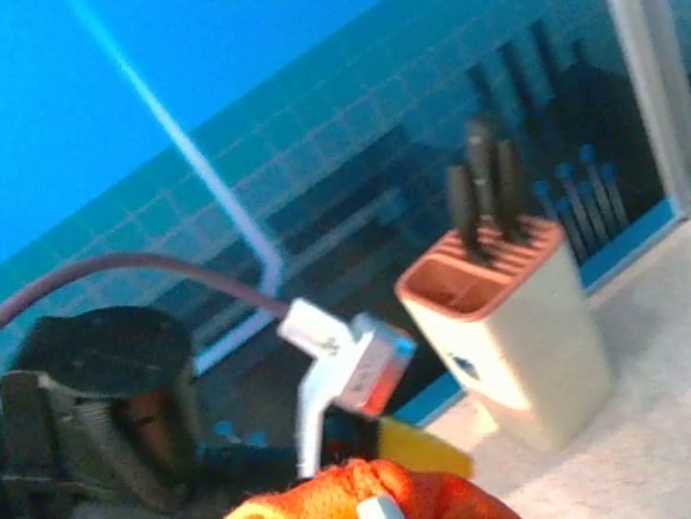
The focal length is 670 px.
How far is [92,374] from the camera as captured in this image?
0.841 feet

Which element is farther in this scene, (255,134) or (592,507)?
(255,134)

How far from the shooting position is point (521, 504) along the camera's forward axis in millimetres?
613

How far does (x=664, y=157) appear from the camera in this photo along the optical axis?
83.3cm

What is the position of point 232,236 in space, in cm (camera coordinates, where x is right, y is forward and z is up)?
(-11.1, 68.9, 2.2)

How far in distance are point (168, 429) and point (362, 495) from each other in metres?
0.194

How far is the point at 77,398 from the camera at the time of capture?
0.250 meters

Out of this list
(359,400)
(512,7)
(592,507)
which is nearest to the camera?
(359,400)

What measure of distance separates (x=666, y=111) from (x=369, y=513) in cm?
84.4

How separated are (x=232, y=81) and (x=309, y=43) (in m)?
0.082

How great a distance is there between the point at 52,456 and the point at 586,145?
707mm

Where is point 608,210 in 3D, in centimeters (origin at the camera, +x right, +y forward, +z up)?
(33.9, 84.2, 6.3)

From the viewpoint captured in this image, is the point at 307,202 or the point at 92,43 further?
the point at 307,202

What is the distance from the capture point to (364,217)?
0.733 m

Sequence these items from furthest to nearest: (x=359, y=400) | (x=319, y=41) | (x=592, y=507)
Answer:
(x=319, y=41) > (x=592, y=507) > (x=359, y=400)

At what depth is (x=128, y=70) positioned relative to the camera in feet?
2.014

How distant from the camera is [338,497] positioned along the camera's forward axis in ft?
0.291

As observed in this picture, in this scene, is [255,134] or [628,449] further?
[255,134]

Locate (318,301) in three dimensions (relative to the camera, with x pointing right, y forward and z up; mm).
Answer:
(-29, 742, -47)

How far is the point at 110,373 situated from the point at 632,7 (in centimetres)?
71.7

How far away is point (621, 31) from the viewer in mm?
768

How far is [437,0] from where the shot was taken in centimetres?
69.1

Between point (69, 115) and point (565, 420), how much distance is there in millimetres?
530
